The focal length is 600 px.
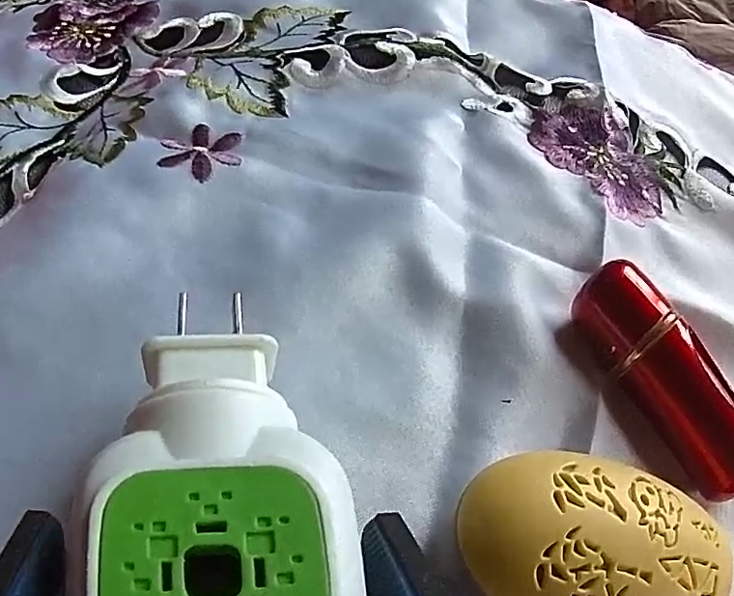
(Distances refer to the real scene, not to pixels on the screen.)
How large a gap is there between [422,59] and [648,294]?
12.7 centimetres

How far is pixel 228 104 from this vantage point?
0.650 ft

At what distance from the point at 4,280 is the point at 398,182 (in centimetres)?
12.4

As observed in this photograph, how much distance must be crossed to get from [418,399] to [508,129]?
11.8cm

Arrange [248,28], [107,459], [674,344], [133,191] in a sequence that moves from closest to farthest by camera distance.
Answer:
[107,459]
[674,344]
[133,191]
[248,28]

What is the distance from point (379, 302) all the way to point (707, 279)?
0.408ft

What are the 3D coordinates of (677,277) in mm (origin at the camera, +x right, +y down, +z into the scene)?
(108, -10, 185)

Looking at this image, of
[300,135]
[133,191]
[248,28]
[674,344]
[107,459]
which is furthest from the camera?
[248,28]

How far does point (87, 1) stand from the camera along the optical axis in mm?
250

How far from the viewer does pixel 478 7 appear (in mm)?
270

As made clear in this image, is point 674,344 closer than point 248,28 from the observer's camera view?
Yes

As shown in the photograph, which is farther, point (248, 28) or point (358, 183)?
point (248, 28)

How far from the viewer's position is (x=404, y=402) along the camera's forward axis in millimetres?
144

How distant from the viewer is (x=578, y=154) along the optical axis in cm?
21.1

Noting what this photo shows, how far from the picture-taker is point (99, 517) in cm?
8.0

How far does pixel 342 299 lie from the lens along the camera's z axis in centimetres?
15.7

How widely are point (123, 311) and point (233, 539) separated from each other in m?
0.09

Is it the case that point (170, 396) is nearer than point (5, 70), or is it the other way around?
point (170, 396)

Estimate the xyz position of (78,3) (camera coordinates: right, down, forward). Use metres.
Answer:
(-0.133, -0.154, 0.248)

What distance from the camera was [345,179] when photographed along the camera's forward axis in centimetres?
18.3

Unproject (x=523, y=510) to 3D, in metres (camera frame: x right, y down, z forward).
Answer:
(0.033, 0.040, 0.110)

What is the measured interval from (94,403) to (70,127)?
122 millimetres

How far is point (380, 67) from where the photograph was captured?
0.22m
